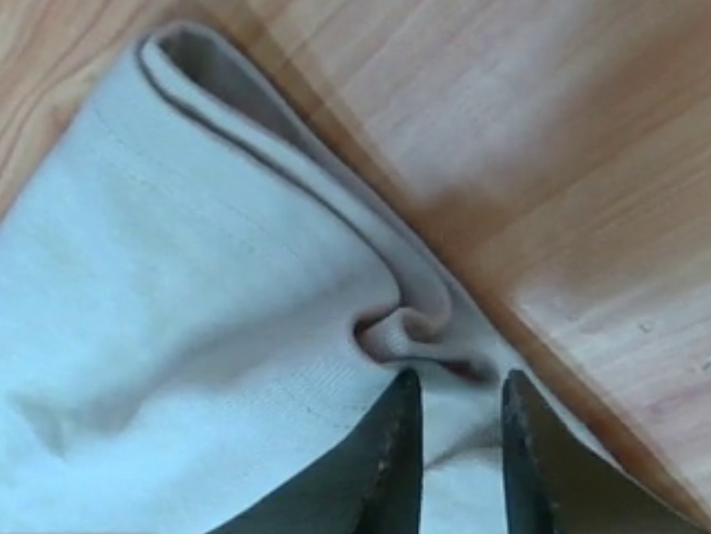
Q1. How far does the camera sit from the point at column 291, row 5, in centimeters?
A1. 14.3 cm

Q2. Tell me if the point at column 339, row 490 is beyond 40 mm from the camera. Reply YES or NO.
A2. YES

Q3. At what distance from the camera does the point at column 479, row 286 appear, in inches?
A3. 6.2 in

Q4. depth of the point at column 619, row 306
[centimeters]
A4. 14.7 cm

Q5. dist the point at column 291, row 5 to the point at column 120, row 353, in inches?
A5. 3.8 in

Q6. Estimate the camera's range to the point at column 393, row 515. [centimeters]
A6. 9.5 cm

